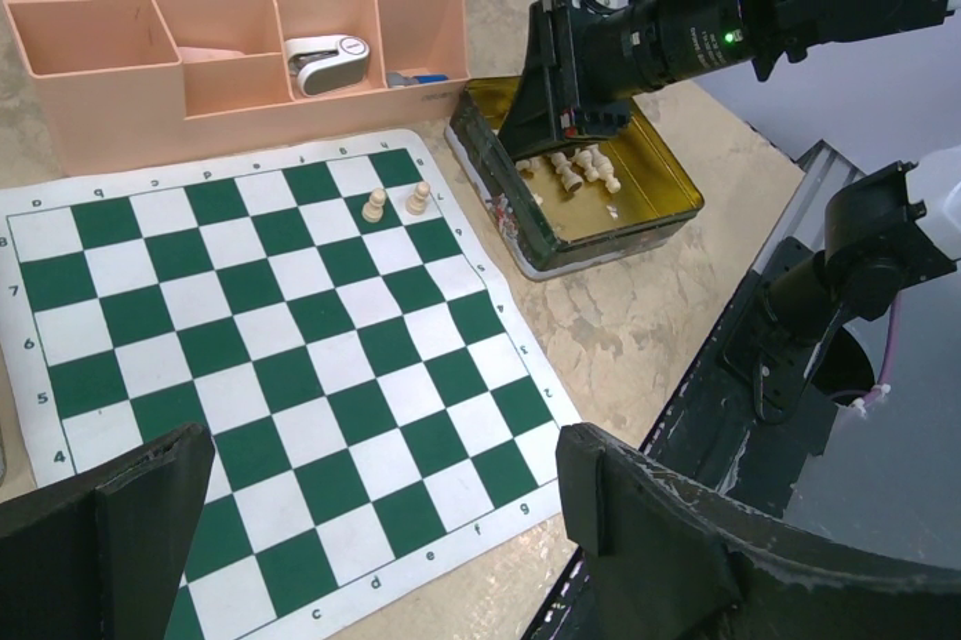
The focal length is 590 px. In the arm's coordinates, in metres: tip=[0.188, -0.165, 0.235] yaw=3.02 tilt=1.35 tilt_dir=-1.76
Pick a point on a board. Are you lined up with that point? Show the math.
Board: pixel (284, 345)
Spot straight below the gripper: (300, 566)
Offset right in the picture ≈ -0.024 m
Offset up in the picture ≈ 0.136 m
Picture right, in the arm's axes = (cos(yaw), sin(yaw)) = (cos(3.02), sin(3.02)) = (-0.993, 0.121)
Picture up, in the arm's axes = (-sin(yaw), cos(yaw)) = (-0.121, -0.993)
Move = offset right · picture right + offset up · picture up = -0.024 · (-0.993, 0.121) + 0.136 · (-0.121, -0.993) = (0.007, -0.138) m
Goal = tip + move = (0.188, -0.165) + (0.007, -0.138) = (0.195, -0.303) m
Length of the move = √(0.007² + (-0.138)²) = 0.138 m
Lined up (within 0.02 m)? 0.138 ≥ 0.02, so no
